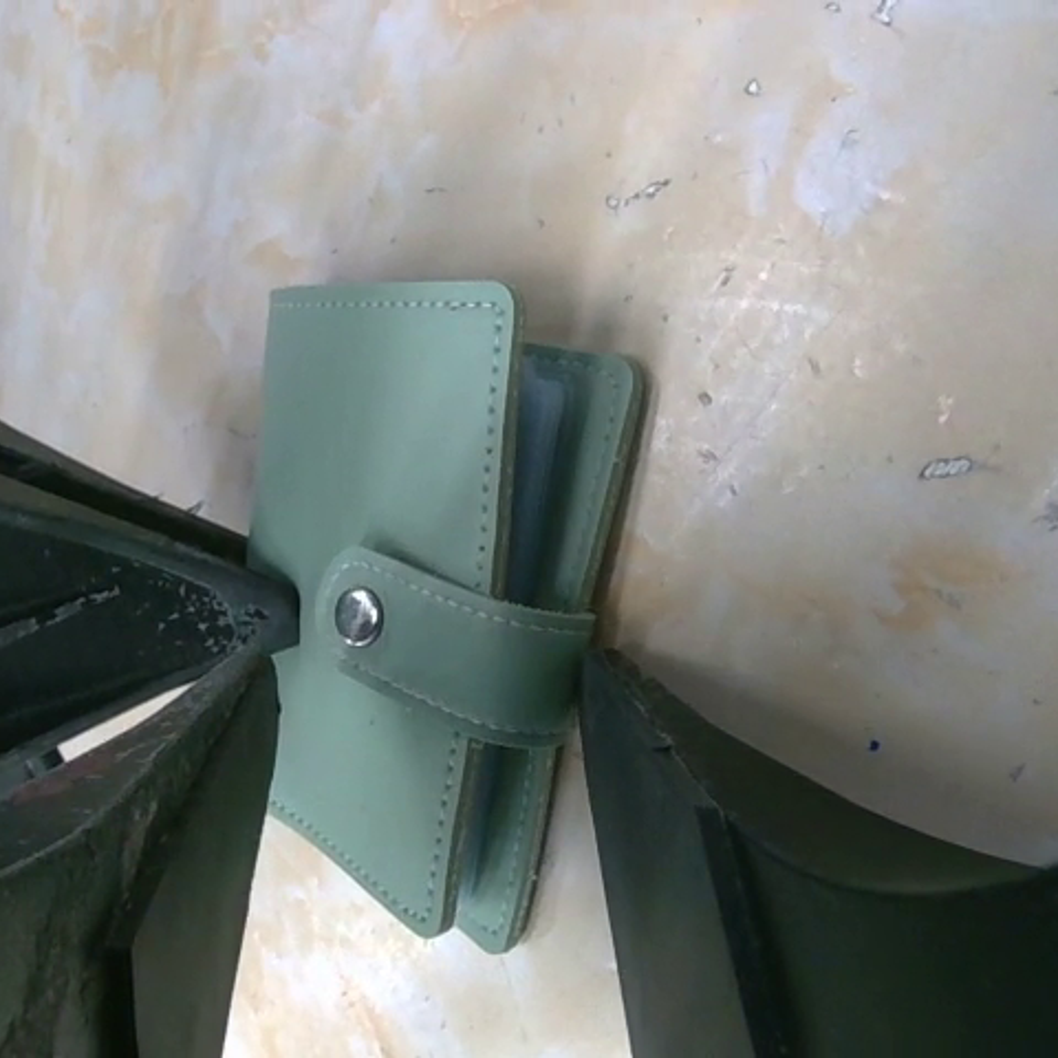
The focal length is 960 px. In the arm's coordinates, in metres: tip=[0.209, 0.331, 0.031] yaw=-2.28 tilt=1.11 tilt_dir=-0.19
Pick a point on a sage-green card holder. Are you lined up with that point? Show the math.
Sage-green card holder: at (428, 671)
Where the gripper would land if lowered vertically: (439, 665)
Gap right in the image ≈ -0.003 m
Gap up in the image ≈ -0.001 m
Image right, in the arm's axes = (cos(yaw), sin(yaw)) = (cos(-2.28), sin(-2.28)) = (-0.651, -0.759)
Image up, in the arm's axes = (-sin(yaw), cos(yaw)) = (0.759, -0.651)
Move = gap right × image right + gap up × image up = -0.003 × (-0.651, -0.759) + (-0.001) × (0.759, -0.651) = (0.001, 0.003) m
Target = tip + move = (0.209, 0.331) + (0.001, 0.003) = (0.210, 0.334) m
Distance to move = √(0.001² + 0.003²) = 0.003 m
Lined up (within 0.02 m)? 0.003 < 0.02, so yes
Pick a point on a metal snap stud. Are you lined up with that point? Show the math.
Metal snap stud: at (358, 607)
Where the gripper would land if lowered vertically: (439, 665)
Gap right in the image ≈ -0.016 m
Gap up in the image ≈ 0.008 m
Image right, in the arm's axes = (cos(yaw), sin(yaw)) = (cos(-2.28), sin(-2.28)) = (-0.651, -0.759)
Image up, in the arm's axes = (-sin(yaw), cos(yaw)) = (0.759, -0.651)
Move = gap right × image right + gap up × image up = -0.016 × (-0.651, -0.759) + 0.008 × (0.759, -0.651) = (0.016, 0.007) m
Target = tip + move = (0.209, 0.331) + (0.016, 0.007) = (0.225, 0.338) m
Distance to move = √(0.016² + 0.007²) = 0.017 m
Lined up (within 0.02 m)? 0.017 < 0.02, so yes
